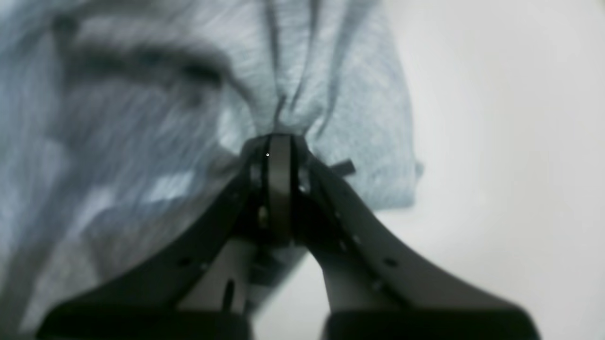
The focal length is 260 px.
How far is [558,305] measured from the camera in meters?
0.232

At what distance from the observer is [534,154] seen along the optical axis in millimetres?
202

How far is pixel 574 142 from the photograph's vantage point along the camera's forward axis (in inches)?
7.95

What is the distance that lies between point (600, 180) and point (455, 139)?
130 mm

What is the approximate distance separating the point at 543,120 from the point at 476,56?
7.6cm

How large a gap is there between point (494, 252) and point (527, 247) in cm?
3.0

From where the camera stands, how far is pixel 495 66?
0.620 ft

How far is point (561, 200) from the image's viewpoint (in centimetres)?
21.0

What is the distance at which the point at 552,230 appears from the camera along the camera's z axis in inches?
8.44

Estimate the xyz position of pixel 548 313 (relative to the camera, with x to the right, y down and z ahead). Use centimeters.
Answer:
(22.4, 13.1, 23.2)

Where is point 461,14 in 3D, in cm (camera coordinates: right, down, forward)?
(11.0, -10.9, 17.9)

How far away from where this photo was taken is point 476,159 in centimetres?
20.1

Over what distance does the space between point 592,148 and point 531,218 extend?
7.2cm

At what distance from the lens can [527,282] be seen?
22.3 cm

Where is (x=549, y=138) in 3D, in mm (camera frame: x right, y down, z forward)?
(194, -25, 201)

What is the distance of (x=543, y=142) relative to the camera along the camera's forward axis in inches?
7.95

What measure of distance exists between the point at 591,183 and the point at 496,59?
0.437 ft
